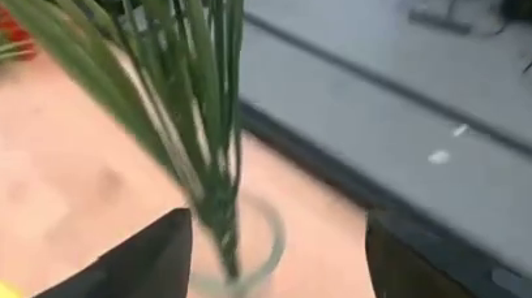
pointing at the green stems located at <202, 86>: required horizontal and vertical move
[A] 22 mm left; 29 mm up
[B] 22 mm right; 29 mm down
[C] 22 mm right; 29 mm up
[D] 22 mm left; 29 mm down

[A]

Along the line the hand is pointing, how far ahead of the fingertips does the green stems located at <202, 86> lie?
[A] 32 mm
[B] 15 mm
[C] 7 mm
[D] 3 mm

[A]

